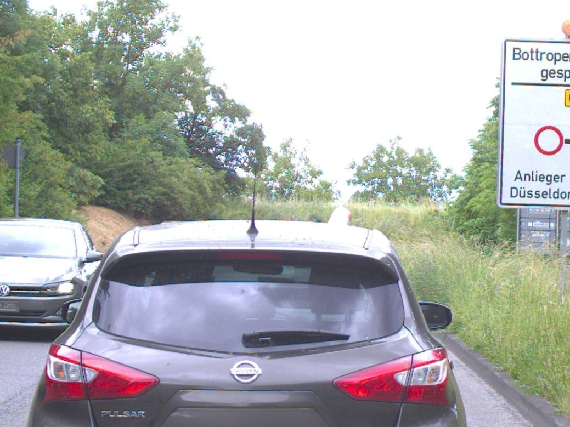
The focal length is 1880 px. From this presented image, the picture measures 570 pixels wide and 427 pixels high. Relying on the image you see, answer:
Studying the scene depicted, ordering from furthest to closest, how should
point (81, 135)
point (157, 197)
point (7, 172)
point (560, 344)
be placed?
point (157, 197)
point (81, 135)
point (7, 172)
point (560, 344)

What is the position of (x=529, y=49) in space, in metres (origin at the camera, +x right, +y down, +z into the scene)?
(2.89, -1.92, 22.12)

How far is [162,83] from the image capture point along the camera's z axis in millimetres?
76092

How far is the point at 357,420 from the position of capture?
702cm

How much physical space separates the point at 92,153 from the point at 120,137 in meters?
12.0

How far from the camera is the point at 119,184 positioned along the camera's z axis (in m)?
71.0

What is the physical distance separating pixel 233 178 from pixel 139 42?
8036 millimetres

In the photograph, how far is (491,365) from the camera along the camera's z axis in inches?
771

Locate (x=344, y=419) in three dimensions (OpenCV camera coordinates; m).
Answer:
(0.22, 0.77, 7.01)

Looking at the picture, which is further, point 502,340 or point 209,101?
point 209,101

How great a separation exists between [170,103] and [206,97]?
3001 mm

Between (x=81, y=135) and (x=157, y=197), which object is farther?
(x=157, y=197)

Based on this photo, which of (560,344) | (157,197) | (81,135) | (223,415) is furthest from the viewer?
(157,197)

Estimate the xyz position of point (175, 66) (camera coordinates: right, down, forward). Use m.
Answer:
(-4.41, -5.90, 75.97)

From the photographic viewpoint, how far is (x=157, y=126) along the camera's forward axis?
74.4 m

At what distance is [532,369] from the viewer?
16.7 m

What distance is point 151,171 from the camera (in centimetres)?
7172

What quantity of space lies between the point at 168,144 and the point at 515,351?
55.9 meters

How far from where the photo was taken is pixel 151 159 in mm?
71819

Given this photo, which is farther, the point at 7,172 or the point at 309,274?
the point at 7,172

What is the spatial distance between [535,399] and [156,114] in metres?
60.2

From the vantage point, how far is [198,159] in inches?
2897

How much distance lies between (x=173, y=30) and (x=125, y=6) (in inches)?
89.0
